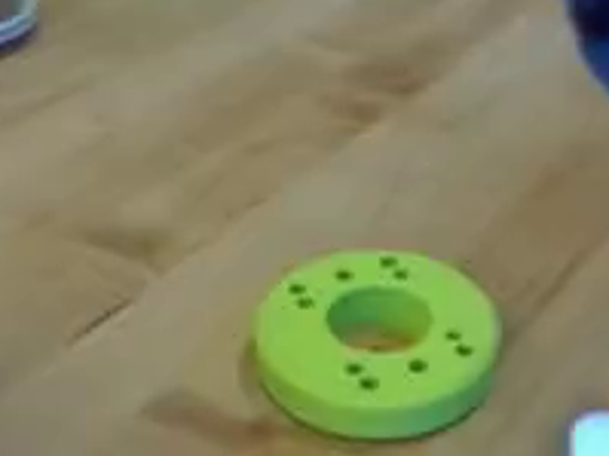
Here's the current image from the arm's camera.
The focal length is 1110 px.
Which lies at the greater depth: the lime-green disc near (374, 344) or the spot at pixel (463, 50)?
the spot at pixel (463, 50)
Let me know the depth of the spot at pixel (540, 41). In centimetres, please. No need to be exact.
about 63 centimetres
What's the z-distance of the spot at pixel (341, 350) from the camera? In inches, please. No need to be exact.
about 15 inches
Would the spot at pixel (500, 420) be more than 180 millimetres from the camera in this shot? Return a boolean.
true
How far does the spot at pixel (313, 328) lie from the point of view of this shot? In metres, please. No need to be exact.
about 0.40 metres
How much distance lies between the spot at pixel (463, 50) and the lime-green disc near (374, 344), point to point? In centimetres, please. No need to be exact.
about 26 centimetres
